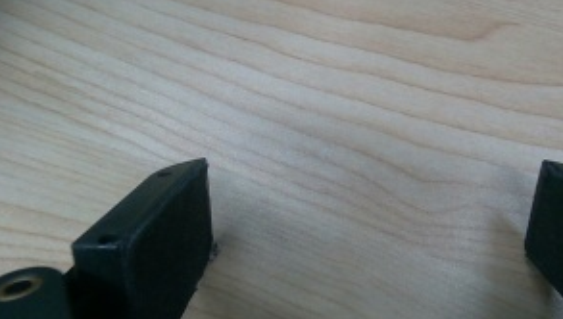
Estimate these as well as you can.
- Depth estimate for the surface at 367,170, please. A rough figure will do.
- 11 centimeters
- What's the depth to the surface at 146,85? A rough figure will do.
- 13 centimeters
- Depth to the surface at 312,296, please. A rough figure will do.
- 10 centimeters
- What's the depth to the surface at 366,160? A rough figure will do.
- 11 centimeters
- Does the surface at 319,33 appear deeper in the image than the surface at 437,294? Reply YES or NO.
- YES
- How far into the scene is the surface at 550,268, counting from the camera? A rough figure will do.
- 8 centimeters
